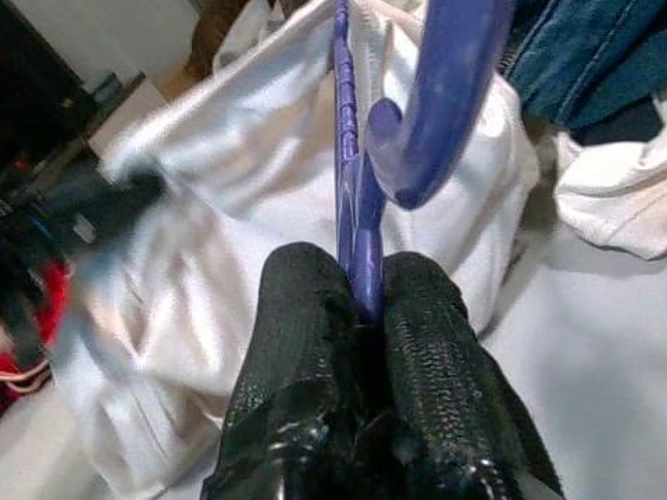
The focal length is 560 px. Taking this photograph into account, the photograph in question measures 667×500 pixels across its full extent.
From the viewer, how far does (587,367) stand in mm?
217

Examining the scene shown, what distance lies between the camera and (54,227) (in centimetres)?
22.3

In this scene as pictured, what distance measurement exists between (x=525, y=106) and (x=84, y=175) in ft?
0.680

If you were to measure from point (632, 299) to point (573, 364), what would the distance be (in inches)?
1.44

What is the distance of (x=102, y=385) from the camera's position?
0.828ft

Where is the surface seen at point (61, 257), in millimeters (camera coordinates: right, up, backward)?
(-114, -3, -230)

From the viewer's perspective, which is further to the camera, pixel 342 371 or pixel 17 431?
pixel 17 431

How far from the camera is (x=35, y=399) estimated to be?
46.4 centimetres

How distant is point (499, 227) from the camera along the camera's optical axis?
24.1 centimetres

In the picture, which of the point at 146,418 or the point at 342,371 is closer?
the point at 342,371

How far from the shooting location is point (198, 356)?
246 mm

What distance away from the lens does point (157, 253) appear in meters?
0.246

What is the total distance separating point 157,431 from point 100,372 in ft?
0.135

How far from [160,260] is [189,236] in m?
0.017

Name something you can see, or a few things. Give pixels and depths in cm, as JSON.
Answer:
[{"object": "hook", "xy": [425, 106], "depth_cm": 5.4}]

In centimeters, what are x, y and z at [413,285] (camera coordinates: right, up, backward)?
(1.2, -0.5, -8.2)

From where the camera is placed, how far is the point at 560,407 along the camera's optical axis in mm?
212
